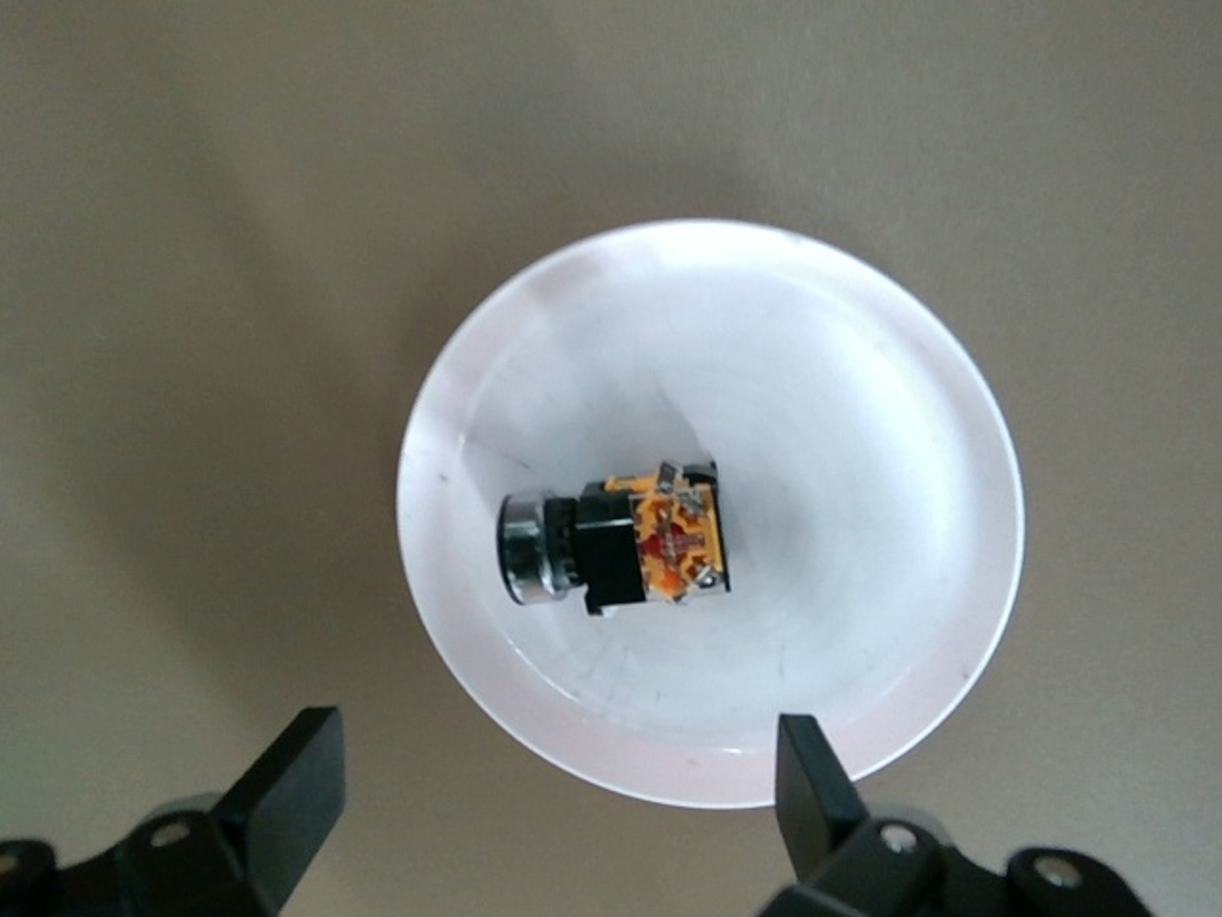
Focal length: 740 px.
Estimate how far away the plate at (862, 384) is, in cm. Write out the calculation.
Actual size ≈ 18.3 cm
Edge pixels: (412, 598), (1005, 426)
Size in the image = √((1005 − 412)² + (598 − 426)²) = 617 px
Distance = focal length × actual size ÷ size in the image = 740 × 18.3 ÷ 617 = 21.9 cm
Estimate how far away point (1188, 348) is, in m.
0.201
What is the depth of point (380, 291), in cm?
23.6
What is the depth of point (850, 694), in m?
0.236
